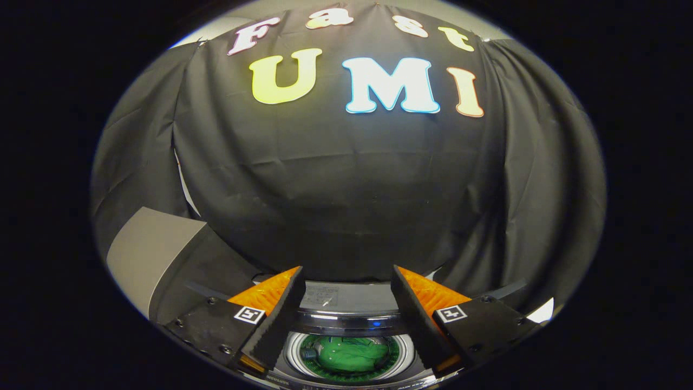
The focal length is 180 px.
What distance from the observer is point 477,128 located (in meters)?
0.60

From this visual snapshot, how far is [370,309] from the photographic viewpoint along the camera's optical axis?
292 millimetres

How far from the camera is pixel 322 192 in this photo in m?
0.75

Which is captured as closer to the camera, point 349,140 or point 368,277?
point 349,140

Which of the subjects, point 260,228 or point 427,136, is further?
point 260,228

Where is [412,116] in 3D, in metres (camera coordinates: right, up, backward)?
(0.238, 0.382, -0.582)

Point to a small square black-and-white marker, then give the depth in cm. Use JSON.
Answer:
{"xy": [249, 314], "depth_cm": 6.1}

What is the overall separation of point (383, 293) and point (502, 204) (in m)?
0.77

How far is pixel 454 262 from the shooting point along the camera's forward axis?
35.83 inches

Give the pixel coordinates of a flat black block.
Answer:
(208,327)

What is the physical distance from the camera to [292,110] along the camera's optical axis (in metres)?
0.59

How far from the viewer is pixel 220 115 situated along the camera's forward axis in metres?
0.54

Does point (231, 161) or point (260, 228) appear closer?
point (231, 161)

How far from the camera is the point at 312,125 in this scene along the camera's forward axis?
0.63 m

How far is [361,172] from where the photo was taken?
0.71 metres

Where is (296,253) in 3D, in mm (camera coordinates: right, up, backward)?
(-310, -336, -941)

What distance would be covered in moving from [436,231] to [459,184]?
0.32m

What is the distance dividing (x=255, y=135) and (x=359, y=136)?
0.44 meters

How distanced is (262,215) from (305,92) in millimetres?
686
